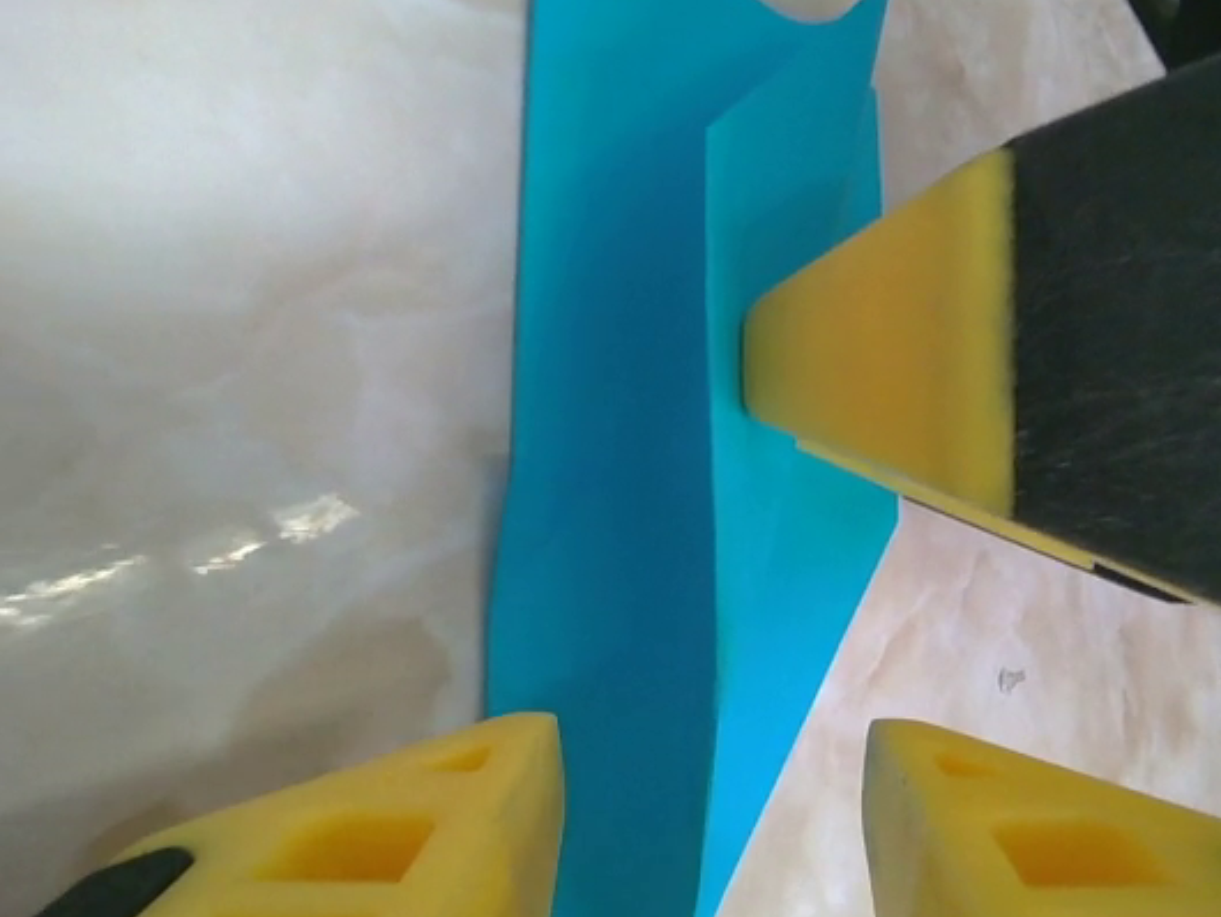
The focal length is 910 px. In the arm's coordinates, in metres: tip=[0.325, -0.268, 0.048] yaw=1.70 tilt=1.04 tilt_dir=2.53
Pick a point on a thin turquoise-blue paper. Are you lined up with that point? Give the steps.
Thin turquoise-blue paper: pixel (602, 627)
Where the gripper would land if it went straight down: (516, 738)
Error right in the picture ≈ 0.007 m
Error up in the picture ≈ 0.014 m
Picture right, in the arm's axes = (cos(yaw), sin(yaw)) = (cos(1.70), sin(1.70)) = (-0.129, 0.992)
Picture up, in the arm's axes = (-sin(yaw), cos(yaw)) = (-0.992, -0.129)
Move = error right × picture right + error up × picture up = 0.007 × (-0.129, 0.992) + 0.014 × (-0.992, -0.129) = (-0.015, 0.005) m
Target = tip + move = (0.325, -0.268) + (-0.015, 0.005) = (0.310, -0.263) m
Distance to move = √((-0.015)² + 0.005²) = 0.016 m
Lined up (within 0.02 m)? 0.016 < 0.02, so yes
